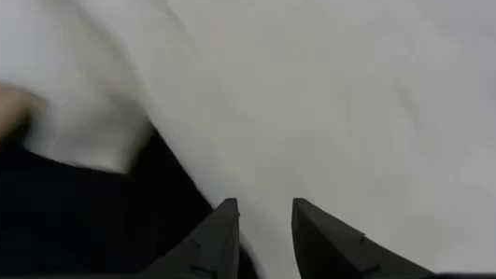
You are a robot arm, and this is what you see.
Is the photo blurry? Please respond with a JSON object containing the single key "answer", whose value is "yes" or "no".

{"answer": "yes"}

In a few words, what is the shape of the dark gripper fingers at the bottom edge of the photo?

Angular, tapering upward to blunt tips.

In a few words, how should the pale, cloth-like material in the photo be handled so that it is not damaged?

Grip gently and avoid snagging.

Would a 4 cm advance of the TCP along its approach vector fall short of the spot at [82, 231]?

yes

